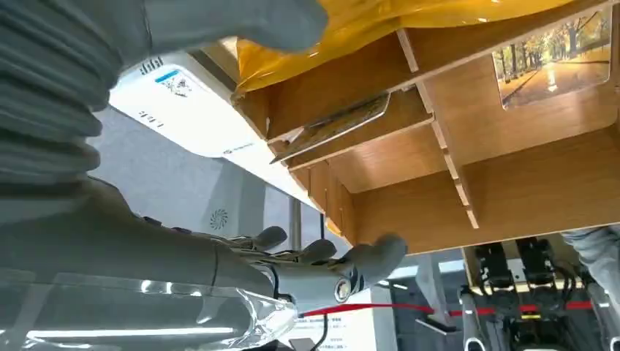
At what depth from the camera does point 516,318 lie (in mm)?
1616

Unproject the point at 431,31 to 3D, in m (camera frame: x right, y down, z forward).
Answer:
(0.062, -0.075, 0.161)

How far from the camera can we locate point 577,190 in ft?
0.66

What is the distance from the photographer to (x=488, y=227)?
22.1 centimetres

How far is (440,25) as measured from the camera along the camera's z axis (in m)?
0.14

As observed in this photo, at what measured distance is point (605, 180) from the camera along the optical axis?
0.20 m

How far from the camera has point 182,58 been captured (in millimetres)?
210

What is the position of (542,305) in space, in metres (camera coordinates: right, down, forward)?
(1.103, 0.608, 1.491)

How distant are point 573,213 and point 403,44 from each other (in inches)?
6.17

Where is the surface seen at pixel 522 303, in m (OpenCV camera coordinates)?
(1.121, 0.668, 1.657)

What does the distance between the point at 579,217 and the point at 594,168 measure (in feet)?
0.11

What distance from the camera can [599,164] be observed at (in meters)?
0.20

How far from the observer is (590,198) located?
196mm

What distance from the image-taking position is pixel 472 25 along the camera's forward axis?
0.491 ft
